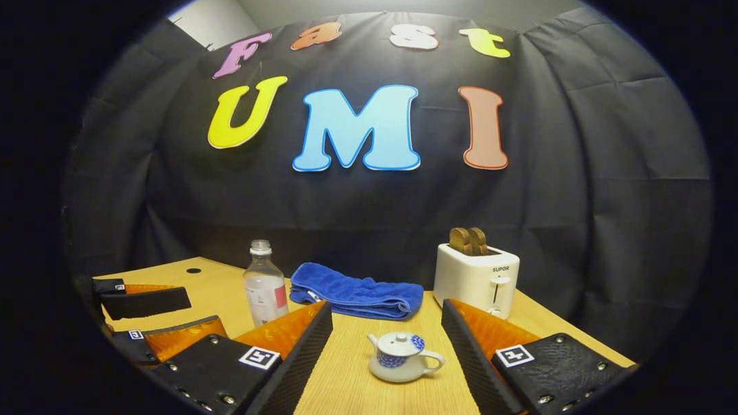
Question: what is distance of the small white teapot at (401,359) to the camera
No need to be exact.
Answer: 8 inches from the camera.

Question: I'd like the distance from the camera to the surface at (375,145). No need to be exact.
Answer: 22 inches, roughly.

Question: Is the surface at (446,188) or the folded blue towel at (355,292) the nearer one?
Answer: I'd say the folded blue towel at (355,292).

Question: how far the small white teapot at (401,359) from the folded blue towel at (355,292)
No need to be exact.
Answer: ~12 inches

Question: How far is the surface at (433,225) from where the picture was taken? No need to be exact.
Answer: 22 inches.

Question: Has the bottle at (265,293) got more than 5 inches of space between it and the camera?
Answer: Yes

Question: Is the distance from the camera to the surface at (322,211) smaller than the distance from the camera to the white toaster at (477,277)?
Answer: No

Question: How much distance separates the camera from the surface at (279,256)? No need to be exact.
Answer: It's roughly 24 inches from the lens.

